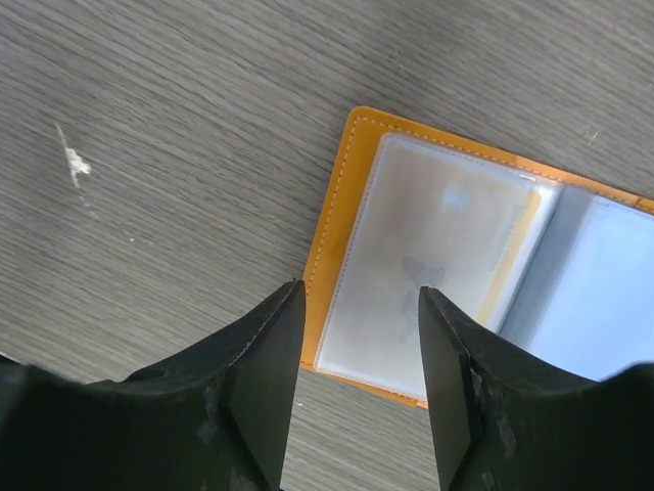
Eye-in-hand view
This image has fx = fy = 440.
Find how much deeper the pale card at x=421, y=256 is than point x=173, y=376 in this image. In cm, please. 8.0 cm
Can you see whether the card holder at x=543, y=256 or point x=637, y=368 is farther from the camera? The card holder at x=543, y=256
Camera distance of point x=270, y=114? In cm, please. 15.6 cm
How far from the camera would you say point x=500, y=188 is? In cm, please. 14.1 cm
